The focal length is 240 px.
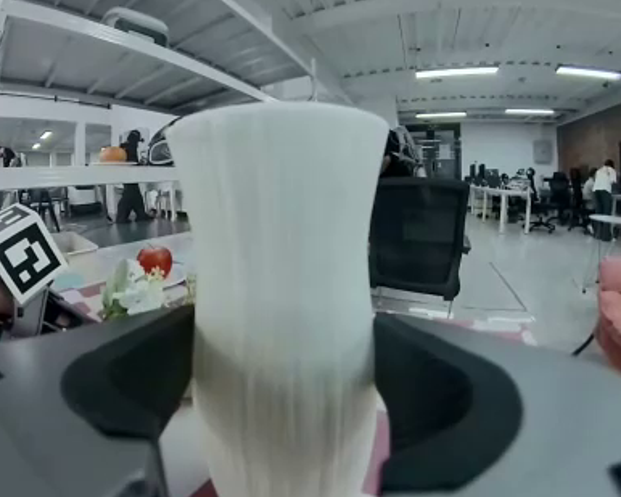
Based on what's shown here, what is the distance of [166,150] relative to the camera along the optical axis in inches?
34.59

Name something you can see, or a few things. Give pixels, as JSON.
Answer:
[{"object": "white vase", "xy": [274, 253]}]

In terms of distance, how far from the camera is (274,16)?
1.741 meters

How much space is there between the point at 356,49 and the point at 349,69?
0.737m

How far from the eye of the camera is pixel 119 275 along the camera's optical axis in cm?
26.6

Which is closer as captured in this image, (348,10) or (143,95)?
(143,95)

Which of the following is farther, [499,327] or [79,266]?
[79,266]

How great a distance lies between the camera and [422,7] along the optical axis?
5.116 ft

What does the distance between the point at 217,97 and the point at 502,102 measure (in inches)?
230.06

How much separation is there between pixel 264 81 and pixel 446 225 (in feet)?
5.928

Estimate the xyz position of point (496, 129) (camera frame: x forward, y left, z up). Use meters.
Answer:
(4.181, -4.092, 2.336)

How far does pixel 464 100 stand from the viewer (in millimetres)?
4162

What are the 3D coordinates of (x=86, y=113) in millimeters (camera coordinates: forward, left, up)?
(3852, 5472, 3025)

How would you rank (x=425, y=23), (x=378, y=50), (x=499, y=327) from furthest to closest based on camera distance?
(x=378, y=50), (x=425, y=23), (x=499, y=327)

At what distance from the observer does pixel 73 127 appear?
3878mm

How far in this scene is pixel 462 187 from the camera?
936mm

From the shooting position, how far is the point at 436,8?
152.6cm

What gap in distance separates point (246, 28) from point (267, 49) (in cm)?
26.8
